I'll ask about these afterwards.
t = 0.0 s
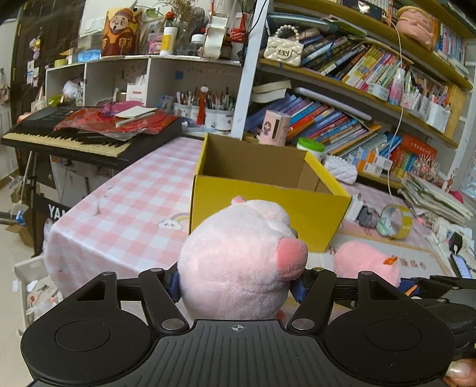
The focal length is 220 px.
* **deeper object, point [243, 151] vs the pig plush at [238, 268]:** Point [243, 151].
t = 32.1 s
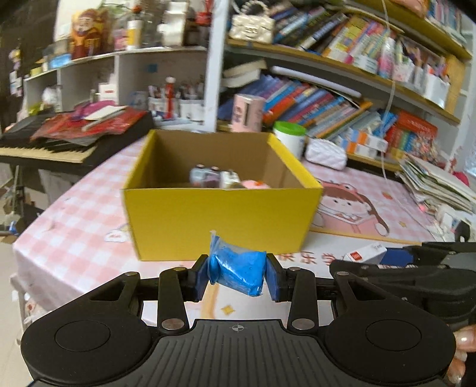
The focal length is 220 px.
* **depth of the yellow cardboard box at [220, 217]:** 0.259 m.
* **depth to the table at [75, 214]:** 0.333 m.
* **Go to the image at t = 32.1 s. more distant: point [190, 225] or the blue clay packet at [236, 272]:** Point [190, 225].
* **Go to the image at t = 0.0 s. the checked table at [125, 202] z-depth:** 0.391 m.
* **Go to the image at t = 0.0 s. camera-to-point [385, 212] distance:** 0.493 m.
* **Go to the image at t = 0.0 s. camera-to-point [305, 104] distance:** 0.737 m.
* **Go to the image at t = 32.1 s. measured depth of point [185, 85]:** 0.801 m.
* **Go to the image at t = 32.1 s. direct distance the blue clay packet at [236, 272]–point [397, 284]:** 0.103 m.
